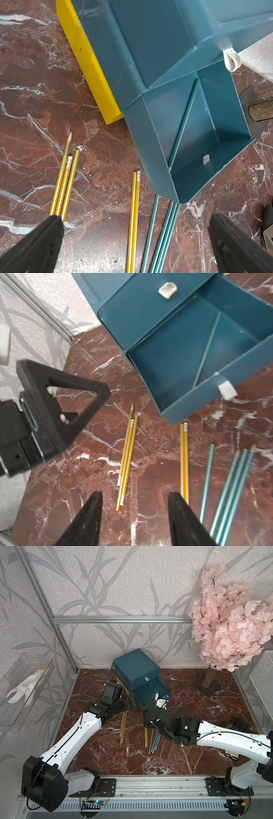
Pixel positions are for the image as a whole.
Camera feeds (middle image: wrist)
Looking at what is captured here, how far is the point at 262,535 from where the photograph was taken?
0.724ft

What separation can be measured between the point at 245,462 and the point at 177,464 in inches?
4.44

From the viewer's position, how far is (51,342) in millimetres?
651

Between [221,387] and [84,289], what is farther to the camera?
[84,289]

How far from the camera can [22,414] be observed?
0.382 feet

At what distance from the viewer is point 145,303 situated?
0.715 feet

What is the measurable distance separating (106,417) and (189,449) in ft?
0.769

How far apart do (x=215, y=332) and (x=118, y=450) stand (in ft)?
1.003

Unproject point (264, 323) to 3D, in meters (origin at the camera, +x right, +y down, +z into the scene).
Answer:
(0.177, -0.111, 0.216)

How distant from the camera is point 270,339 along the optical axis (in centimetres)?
17.7

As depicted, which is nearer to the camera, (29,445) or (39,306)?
(29,445)

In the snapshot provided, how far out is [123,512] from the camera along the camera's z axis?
12.49 inches

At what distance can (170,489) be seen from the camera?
0.294 metres

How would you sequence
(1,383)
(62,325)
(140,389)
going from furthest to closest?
(62,325) > (1,383) > (140,389)

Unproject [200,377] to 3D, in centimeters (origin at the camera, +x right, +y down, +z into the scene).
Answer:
(11.0, -5.2, 26.6)

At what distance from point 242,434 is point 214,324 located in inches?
7.56

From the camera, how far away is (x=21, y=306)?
0.557 m
